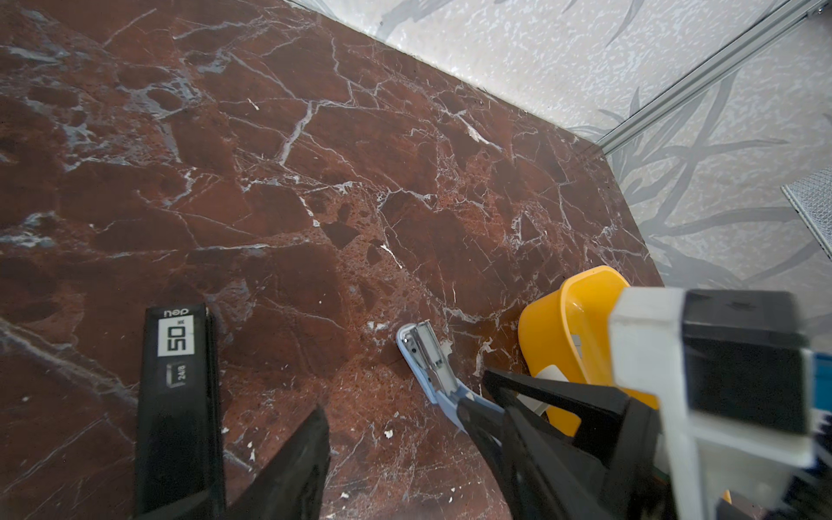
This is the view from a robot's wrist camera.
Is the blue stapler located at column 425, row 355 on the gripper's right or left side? right
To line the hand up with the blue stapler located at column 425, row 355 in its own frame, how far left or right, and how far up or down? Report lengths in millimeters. right: 10 mm / down: 71 mm
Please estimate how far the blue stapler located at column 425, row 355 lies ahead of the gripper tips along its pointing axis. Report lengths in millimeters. around 103 mm
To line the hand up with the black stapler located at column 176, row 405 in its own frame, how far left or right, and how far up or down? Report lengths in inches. left: 4.0 in / down: 0.9 in
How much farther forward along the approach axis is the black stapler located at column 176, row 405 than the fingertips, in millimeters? around 26 mm
